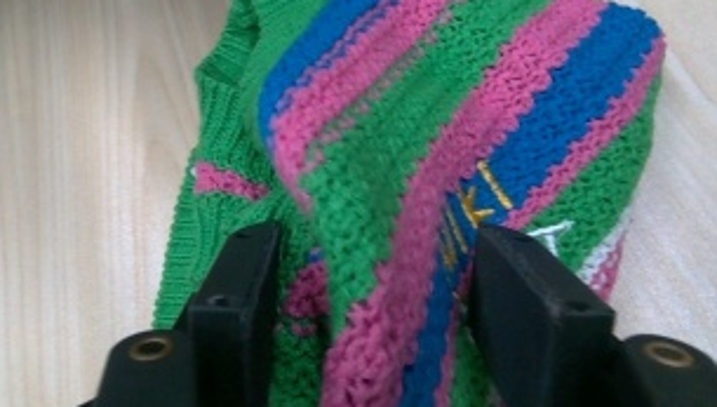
Work out how far the spot at pixel [645, 3] is from the camera's viewpoint. A rough figure will do. Reply in plain English. The estimated depth of the spot at pixel [645, 3] from the camera is 0.16 m.
Range to the spot at pixel [581, 59]? A rough figure will do. Reply in plain English. From the lens, the spot at pixel [581, 59] is about 0.11 m away.
Distance of the fabric @ [440, 118] from the lens? A rough figure will do. Reply in plain English. From the viewpoint of this photo, the fabric @ [440, 118] is 0.10 m away.
the depth at the spot at pixel [332, 83]? A rough figure will do. Reply in plain English. From the viewpoint of this photo, the spot at pixel [332, 83] is 0.10 m away.
I'm wondering how far the spot at pixel [581, 59] is from the fabric @ [440, 118]. A rough figure will do. Reply in plain English. The Euclidean distance from the fabric @ [440, 118] to the spot at pixel [581, 59] measures 0.03 m.
Estimate the distance from the camera to the spot at pixel [617, 243]. A rough figure will do. Reply in plain English. In this image, the depth of the spot at pixel [617, 243] is roughly 0.10 m.
Checking: how far is the spot at pixel [607, 76] from my camera right now? A rough figure will do. Reply in plain English. The picture puts the spot at pixel [607, 76] at a depth of 0.11 m.
What distance is the spot at pixel [520, 177] from the camera at? A rough figure will do. Reply in plain English. Seen from the camera, the spot at pixel [520, 177] lies at a depth of 0.10 m.
